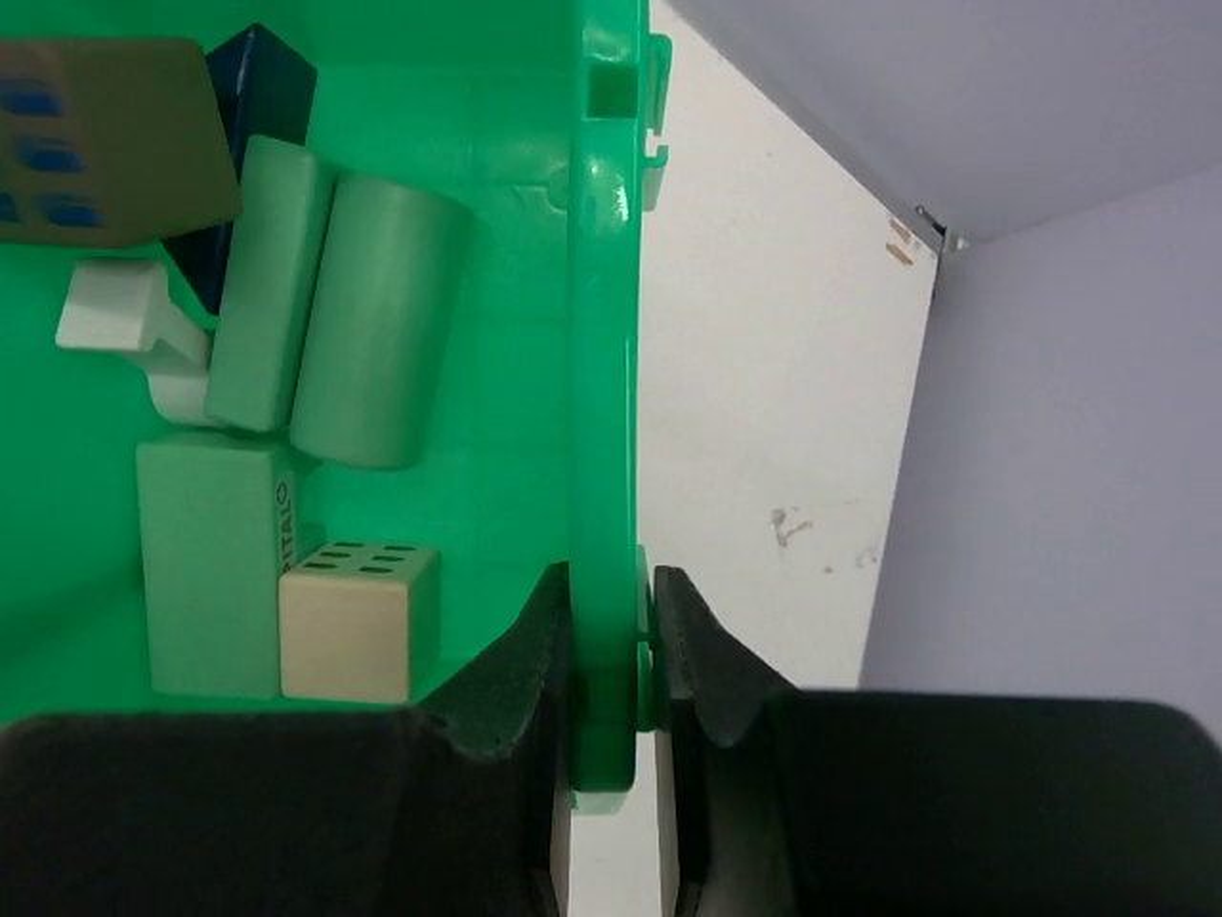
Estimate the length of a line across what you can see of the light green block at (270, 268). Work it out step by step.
Physical size ≈ 6.9 cm
Edges: (240, 426), (295, 145)
Size in pixels = sqrt((295 - 240)^2 + (426 - 145)^2) = 286 px
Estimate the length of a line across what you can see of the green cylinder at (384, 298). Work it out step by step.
Physical size ≈ 7.0 cm
Edges: (348, 462), (409, 188)
Size in pixels = sqrt((409 - 348)^2 + (462 - 188)^2) = 281 px
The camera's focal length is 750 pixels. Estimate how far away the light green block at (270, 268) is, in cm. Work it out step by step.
Depth = focal length * physical size / size in pixels = 750 * 6.9 / 286 = 18.1 cm
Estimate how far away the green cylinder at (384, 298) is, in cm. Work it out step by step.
Depth = focal length * physical size / size in pixels = 750 * 7.0 / 281 = 18.7 cm
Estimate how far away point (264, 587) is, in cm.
18.8
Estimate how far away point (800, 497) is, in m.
0.468
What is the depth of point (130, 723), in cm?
3.4
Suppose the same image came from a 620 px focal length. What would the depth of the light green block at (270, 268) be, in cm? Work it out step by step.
Depth = focal length * physical size / size in pixels = 620 * 6.9 / 286 = 15.0 cm
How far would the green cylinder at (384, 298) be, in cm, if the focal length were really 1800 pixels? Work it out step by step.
Depth = focal length * physical size / size in pixels = 1800 * 7.0 / 281 = 44.8 cm
